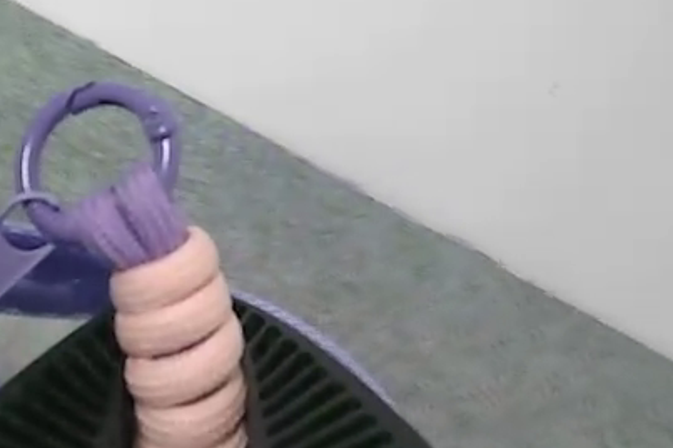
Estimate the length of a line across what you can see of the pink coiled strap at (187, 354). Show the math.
Physical size ≈ 1.6 cm
Endpoints: (125, 370), (242, 342)
Size in the image = √((242 - 125)² + (370 - 342)²) = 120 px
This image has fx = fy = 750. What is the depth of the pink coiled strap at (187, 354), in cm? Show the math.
Depth = focal length × physical size / size in the image = 750 × 1.6 / 120 = 10.0 cm
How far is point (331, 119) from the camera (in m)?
0.517
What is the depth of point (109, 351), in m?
0.106
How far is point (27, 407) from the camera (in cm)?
9.2
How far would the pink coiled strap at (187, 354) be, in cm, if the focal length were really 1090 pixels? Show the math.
Depth = focal length × physical size / size in the image = 1090 × 1.6 / 120 = 14.5 cm
